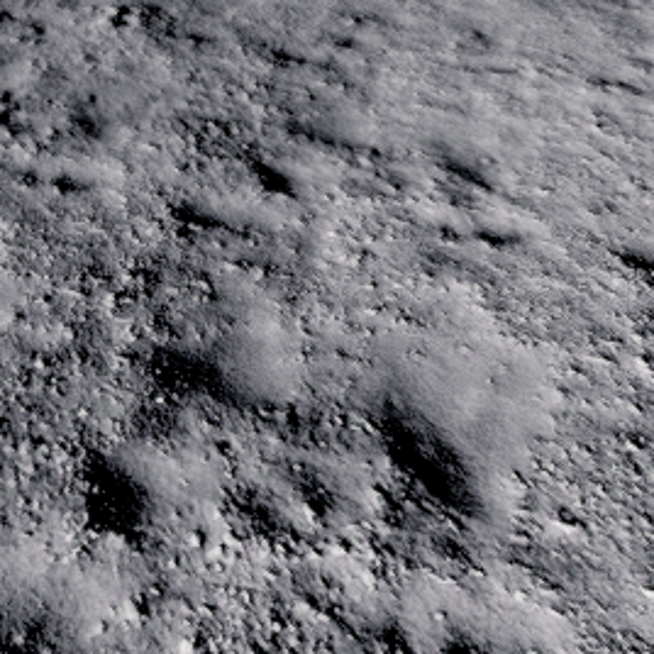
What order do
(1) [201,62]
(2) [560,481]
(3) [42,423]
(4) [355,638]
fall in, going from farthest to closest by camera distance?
(1) [201,62] > (3) [42,423] > (2) [560,481] > (4) [355,638]

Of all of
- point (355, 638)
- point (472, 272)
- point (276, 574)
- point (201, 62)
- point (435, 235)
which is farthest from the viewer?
point (201, 62)

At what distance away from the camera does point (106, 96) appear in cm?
930

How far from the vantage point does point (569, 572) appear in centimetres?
434

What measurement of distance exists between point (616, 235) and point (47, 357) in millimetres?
5000

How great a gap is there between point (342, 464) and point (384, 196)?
11.7 feet

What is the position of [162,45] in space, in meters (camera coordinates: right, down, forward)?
(-2.23, -3.84, 10.63)

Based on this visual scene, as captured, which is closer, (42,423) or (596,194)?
(42,423)

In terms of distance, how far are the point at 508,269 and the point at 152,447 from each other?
3.40 m

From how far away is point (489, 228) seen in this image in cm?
726

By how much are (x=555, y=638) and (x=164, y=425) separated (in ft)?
9.07

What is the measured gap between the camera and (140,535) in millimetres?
4601

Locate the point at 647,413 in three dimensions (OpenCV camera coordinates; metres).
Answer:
(2.21, 0.59, 5.30)

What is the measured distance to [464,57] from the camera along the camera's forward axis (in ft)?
35.1

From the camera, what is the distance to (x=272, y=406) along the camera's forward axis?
5.47 metres

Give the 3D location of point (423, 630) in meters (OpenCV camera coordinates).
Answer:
(0.51, 1.59, 4.10)

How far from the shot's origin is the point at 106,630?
4.14 meters

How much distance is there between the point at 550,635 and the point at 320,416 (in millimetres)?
2048

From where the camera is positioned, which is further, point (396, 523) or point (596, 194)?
point (596, 194)

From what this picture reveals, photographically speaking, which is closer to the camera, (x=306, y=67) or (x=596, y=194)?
(x=596, y=194)

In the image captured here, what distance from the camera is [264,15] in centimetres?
1177

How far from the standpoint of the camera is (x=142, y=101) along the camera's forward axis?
365 inches

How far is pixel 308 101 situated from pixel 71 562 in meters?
6.63
